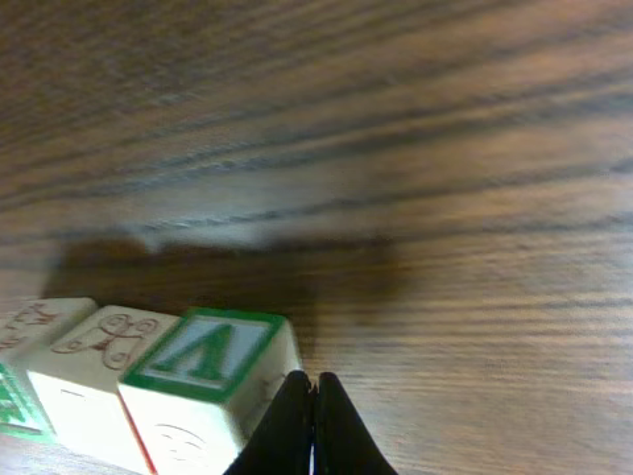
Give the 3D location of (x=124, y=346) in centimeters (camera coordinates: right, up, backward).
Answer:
(-4.9, -2.8, -10.7)

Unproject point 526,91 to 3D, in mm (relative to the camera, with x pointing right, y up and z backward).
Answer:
(33, 23, -67)

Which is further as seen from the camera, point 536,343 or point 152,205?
point 152,205

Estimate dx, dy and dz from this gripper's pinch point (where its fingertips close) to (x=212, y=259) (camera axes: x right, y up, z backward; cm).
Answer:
(-2.4, 2.9, -1.2)

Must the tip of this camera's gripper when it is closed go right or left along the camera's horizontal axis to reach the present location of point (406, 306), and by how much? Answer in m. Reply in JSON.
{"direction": "right", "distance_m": 0.021}

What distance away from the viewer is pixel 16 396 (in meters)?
0.113

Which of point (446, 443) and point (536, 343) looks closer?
point (536, 343)

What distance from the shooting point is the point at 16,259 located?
14.0 centimetres

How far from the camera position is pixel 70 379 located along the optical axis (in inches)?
3.90

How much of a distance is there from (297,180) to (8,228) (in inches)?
4.14

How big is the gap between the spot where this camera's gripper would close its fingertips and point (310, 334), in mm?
15

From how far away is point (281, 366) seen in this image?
0.100 m

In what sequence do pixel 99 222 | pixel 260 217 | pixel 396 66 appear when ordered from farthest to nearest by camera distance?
1. pixel 99 222
2. pixel 260 217
3. pixel 396 66

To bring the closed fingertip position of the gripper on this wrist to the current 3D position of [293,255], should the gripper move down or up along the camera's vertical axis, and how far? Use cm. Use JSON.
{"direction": "up", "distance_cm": 3.1}

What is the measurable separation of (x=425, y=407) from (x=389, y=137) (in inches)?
2.56

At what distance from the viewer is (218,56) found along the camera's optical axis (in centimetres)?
8.3

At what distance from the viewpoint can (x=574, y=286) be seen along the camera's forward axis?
0.253ft

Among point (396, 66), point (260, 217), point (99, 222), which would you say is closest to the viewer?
point (396, 66)

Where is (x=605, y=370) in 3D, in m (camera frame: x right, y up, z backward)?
(0.055, -0.025, -0.082)

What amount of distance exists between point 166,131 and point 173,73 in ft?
0.043

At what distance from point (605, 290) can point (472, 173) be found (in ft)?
0.103

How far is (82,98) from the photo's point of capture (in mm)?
100

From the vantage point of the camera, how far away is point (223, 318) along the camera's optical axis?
10.8 centimetres

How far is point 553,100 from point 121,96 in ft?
0.283

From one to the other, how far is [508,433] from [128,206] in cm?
10.7

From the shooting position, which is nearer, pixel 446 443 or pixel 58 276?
pixel 446 443

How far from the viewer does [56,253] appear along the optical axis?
0.130 meters
